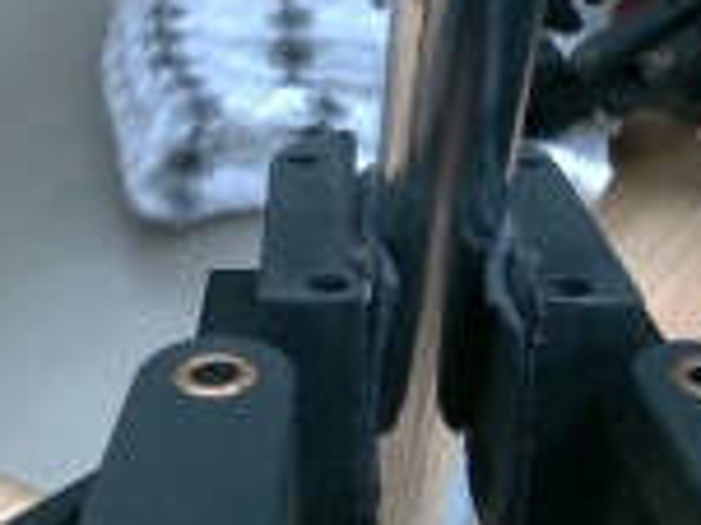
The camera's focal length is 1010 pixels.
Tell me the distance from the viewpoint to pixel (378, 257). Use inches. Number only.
3.5
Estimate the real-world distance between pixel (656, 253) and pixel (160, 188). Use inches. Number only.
5.0
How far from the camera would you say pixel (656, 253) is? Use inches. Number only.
10.4
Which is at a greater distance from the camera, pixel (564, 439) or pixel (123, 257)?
pixel (123, 257)
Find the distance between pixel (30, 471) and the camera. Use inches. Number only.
8.1
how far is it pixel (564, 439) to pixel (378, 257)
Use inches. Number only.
0.8
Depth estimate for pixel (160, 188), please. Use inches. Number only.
9.8
